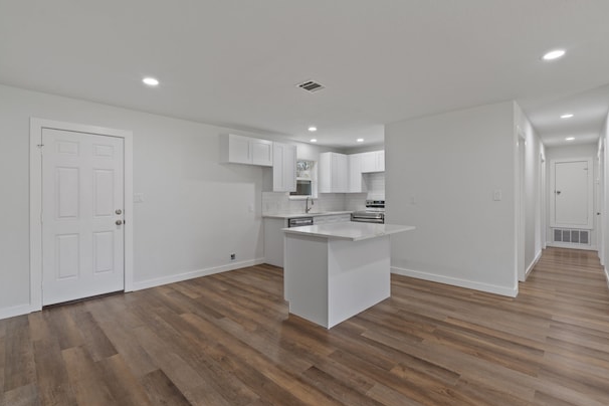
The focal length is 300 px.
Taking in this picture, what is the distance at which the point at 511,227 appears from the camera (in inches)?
148

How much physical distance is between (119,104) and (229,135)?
1.59 metres

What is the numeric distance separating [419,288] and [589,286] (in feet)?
7.58

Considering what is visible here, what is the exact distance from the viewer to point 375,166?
674 centimetres

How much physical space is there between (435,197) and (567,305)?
1903mm

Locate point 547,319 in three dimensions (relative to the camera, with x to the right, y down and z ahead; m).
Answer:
(2.47, 1.18, 3.08)

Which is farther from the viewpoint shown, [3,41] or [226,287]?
[226,287]

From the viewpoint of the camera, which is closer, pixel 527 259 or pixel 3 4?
pixel 3 4

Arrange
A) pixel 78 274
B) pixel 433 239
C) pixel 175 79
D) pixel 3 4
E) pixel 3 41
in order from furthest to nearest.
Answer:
1. pixel 433 239
2. pixel 78 274
3. pixel 175 79
4. pixel 3 41
5. pixel 3 4

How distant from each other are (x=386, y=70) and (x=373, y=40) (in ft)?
1.99

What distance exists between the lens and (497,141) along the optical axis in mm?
3832

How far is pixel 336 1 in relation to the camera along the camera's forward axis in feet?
5.95

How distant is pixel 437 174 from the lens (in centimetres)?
438

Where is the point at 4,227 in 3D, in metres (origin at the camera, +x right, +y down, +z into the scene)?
(-3.20, 0.26, 3.15)

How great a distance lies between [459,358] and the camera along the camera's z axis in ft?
7.68

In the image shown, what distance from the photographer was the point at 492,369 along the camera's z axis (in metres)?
2.19

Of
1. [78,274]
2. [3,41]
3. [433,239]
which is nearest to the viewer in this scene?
[3,41]

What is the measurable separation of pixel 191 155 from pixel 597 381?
16.3 ft

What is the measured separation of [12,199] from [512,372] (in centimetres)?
490

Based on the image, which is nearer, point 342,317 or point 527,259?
point 342,317

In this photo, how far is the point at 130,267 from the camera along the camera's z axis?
4014mm

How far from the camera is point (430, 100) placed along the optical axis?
12.3 ft

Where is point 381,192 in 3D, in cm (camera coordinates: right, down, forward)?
(184, -26, 714)
